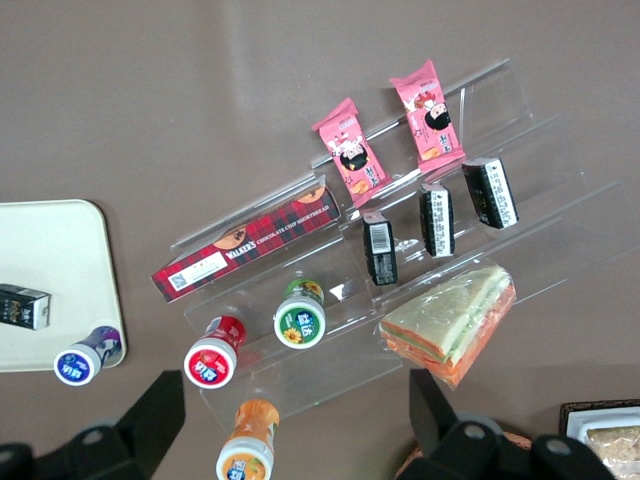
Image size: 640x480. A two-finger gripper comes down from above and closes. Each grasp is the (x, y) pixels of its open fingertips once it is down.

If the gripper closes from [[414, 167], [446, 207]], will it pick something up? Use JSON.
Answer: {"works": false, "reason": "finger_hits_object"}

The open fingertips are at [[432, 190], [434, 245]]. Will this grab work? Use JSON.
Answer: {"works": false, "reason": "too_narrow"}

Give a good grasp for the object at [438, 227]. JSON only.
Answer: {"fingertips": [[410, 221], [455, 215]]}

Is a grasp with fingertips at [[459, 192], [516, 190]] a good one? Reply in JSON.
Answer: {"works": true}

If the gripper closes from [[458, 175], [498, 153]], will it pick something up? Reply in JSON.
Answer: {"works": true}

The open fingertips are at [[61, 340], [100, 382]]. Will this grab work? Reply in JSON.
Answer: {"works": true}

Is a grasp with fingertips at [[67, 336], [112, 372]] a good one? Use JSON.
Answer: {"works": true}

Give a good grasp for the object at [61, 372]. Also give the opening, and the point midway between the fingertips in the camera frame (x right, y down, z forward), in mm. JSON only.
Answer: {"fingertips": [[68, 338], [106, 375]], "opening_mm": 75, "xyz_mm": [-339, 168, 547]}

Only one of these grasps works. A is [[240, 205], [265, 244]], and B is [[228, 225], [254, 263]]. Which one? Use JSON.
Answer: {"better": "B", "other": "finger_hits_object"}

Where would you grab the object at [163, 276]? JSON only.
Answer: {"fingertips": [[235, 217], [260, 263]]}

